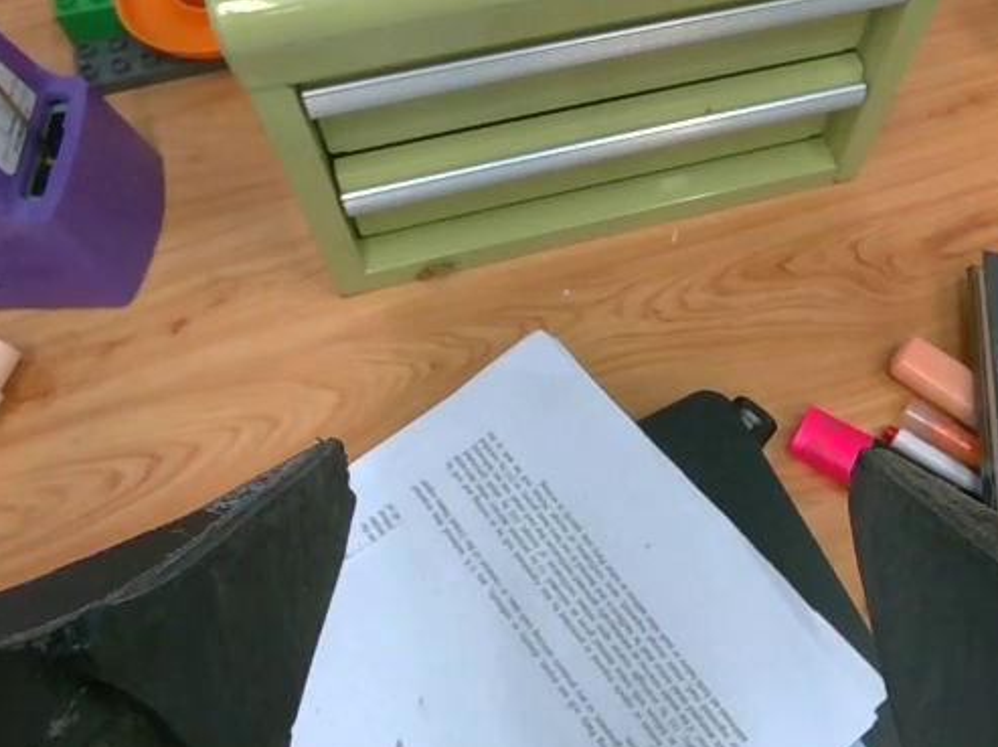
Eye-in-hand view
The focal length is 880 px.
Name the horizontal side of the papers at 563,620, as seen in the picture, where the gripper is.
A: left
B: right

B

So if the arm pushes the gripper 0.98 inches forward, do the fingertips end up past the papers at 563,620 or not?
A: Yes
B: No

B

